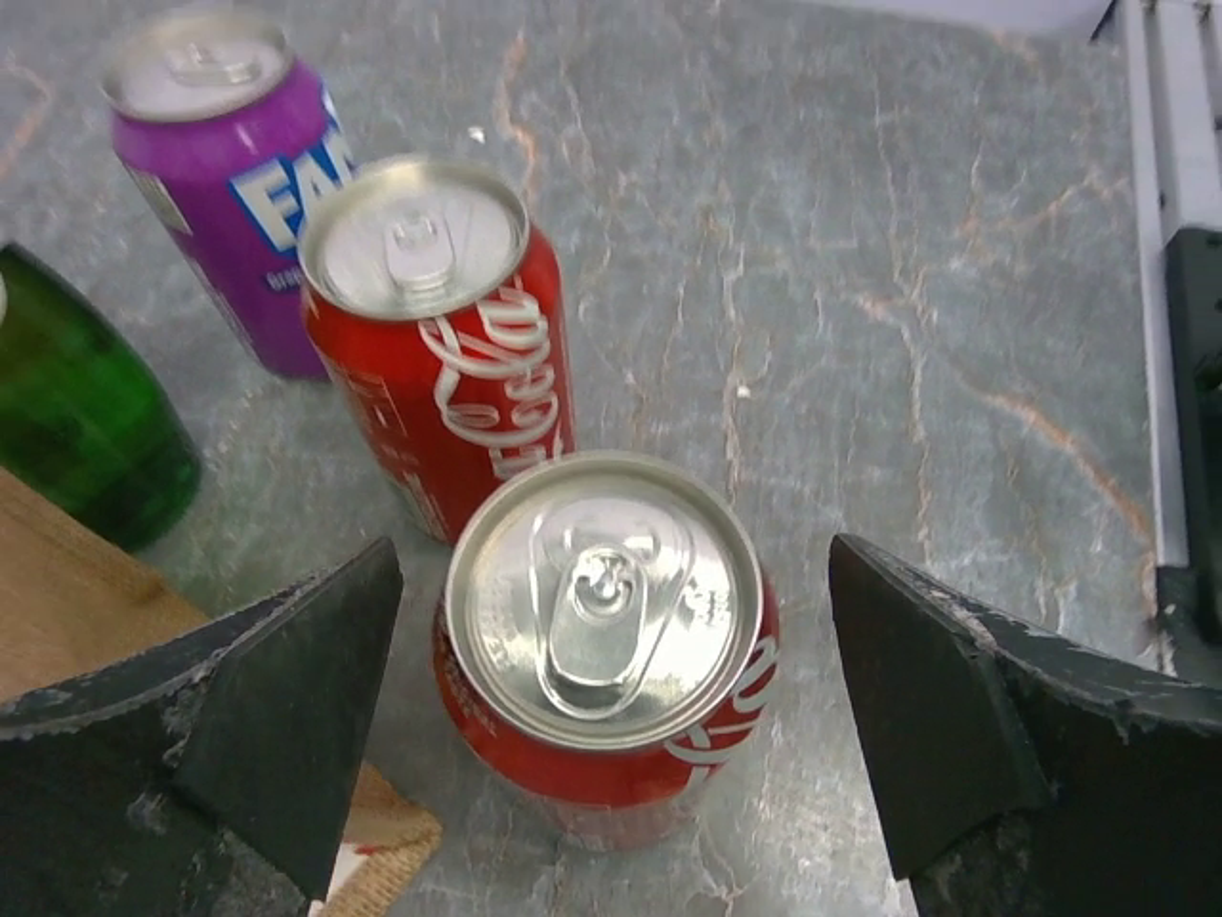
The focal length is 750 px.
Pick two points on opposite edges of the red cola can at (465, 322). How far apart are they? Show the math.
True size ≈ 6.0 cm
Opposite edges: (343, 390), (559, 271)
Apparent size = sqrt((559 - 343)^2 + (390 - 271)^2) = 247 px
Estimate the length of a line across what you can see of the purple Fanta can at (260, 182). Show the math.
True size ≈ 6.2 cm
Opposite edges: (174, 239), (340, 130)
Apparent size = sqrt((340 - 174)^2 + (239 - 130)^2) = 199 px
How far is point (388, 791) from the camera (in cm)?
21.1
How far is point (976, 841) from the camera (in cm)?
8.8
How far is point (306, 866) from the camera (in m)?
0.103
